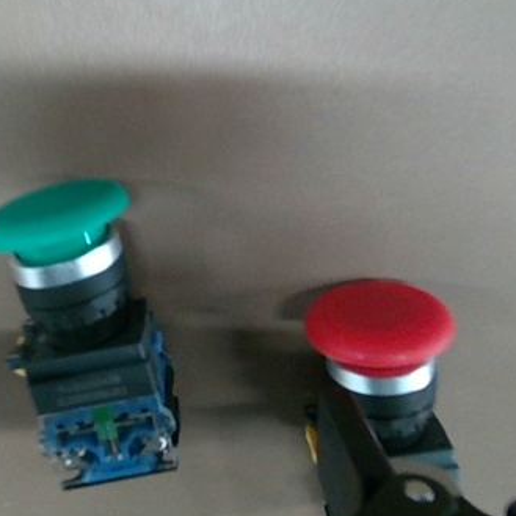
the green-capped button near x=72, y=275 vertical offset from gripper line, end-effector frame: 37 millimetres up
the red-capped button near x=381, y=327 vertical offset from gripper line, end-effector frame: 21 millimetres up
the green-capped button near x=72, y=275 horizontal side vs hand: left
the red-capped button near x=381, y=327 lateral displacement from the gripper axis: 64 millimetres to the right
